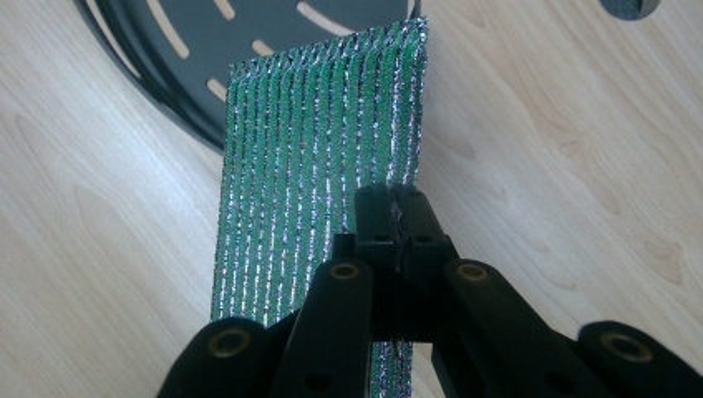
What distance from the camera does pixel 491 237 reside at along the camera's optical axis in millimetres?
250

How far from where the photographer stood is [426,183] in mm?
248

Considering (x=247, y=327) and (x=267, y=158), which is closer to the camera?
(x=247, y=327)

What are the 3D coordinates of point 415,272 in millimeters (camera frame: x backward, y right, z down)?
(-78, 14, 16)

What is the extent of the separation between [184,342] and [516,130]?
0.269m

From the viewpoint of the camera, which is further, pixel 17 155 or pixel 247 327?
pixel 17 155

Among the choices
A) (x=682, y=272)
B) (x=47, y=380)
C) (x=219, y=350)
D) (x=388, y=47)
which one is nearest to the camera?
(x=219, y=350)

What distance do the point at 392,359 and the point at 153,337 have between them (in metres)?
0.211

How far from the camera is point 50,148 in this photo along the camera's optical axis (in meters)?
0.236

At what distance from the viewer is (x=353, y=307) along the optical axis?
0.207 feet

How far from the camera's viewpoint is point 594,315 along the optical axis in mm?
253

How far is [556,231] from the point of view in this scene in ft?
0.827

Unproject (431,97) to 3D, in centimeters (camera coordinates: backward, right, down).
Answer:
(-24.8, 5.6, -7.0)

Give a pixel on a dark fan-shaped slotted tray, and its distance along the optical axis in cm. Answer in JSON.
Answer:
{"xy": [186, 50], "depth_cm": 23.9}

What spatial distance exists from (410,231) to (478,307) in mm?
25

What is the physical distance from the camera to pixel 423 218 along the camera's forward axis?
0.291ft

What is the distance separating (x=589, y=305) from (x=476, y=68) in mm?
185

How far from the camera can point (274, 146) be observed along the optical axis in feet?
0.476
